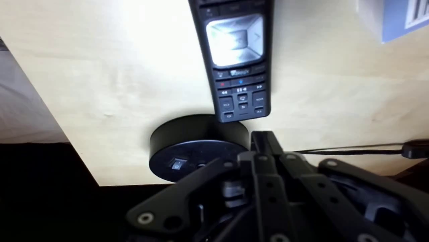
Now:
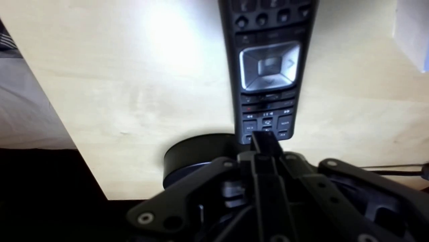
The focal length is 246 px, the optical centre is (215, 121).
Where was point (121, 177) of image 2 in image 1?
[109, 162]
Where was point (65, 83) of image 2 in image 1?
[45, 64]
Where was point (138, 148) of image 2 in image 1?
[123, 131]
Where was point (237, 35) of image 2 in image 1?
[201, 8]
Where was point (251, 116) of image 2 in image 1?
[226, 92]
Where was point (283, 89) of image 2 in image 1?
[253, 64]
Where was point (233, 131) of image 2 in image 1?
[213, 112]
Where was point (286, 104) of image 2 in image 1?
[257, 79]
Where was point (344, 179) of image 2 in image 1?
on the gripper
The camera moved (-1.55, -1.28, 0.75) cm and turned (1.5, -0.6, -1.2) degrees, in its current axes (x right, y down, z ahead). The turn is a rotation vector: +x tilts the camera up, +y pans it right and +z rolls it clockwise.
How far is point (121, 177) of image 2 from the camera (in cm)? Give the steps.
Same point in image 1: (109, 162)
Lens distortion: small
With the camera's turn undone = (109, 162) rotated by (-1.5, 0.6, 1.2) degrees = (111, 166)
Parallax in y = 166 - 177 = -11 px
Pixels from centre = 166 - 121 = 45 px
Depth = (focal length * move down - pixels from centre * move ahead) / parallax = (246 * (-1.28) - 45 * 0.75) / (-11) = (-314.88 - 33.75) / (-11) = -348.63 / (-11) = 31.7 cm
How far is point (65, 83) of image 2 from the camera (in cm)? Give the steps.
Same point in image 1: (45, 64)
Lens distortion: small
With the camera's turn undone = (45, 64) rotated by (-1.5, 0.6, 1.2) degrees = (51, 68)
Parallax in y = 68 - 83 = -15 px
Pixels from centre = 68 - 121 = -53 px
Depth = (focal length * move down - pixels from centre * move ahead) / parallax = (246 * (-1.28) - (-53) * 0.75) / (-15) = (-314.88 - (-39.75)) / (-15) = -275.13 / (-15) = 18.3 cm
